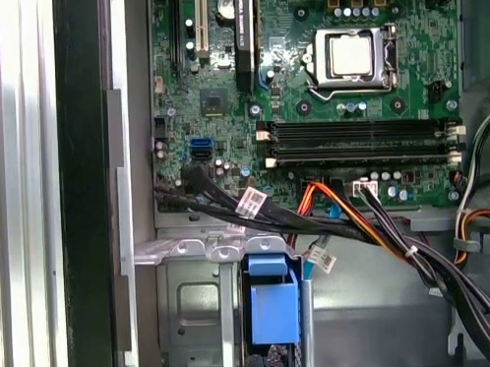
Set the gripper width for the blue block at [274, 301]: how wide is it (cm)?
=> 2.1 centimetres.
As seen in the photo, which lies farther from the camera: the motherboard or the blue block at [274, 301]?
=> The motherboard.
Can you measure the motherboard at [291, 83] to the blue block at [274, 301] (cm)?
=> 20.0 centimetres.
